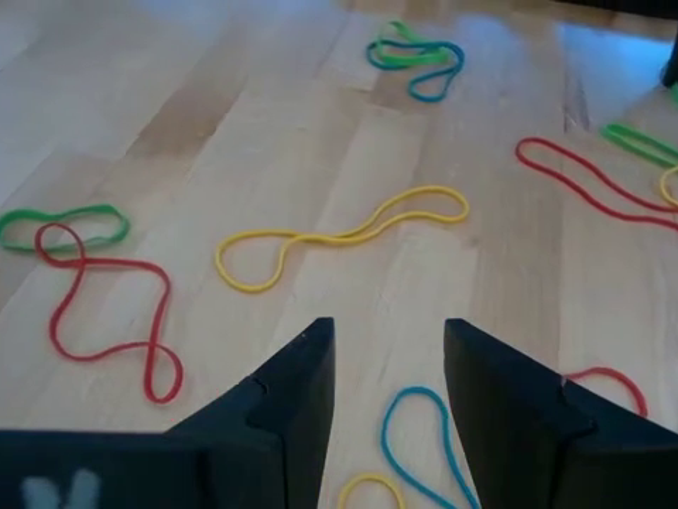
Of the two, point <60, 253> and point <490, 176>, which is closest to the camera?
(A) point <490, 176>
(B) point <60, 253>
B
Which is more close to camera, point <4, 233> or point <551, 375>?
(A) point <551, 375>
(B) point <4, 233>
A
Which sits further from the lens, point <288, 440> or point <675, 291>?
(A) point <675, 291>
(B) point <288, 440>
A
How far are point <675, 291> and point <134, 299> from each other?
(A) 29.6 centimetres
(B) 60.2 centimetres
A
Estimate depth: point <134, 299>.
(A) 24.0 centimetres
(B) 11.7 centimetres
A
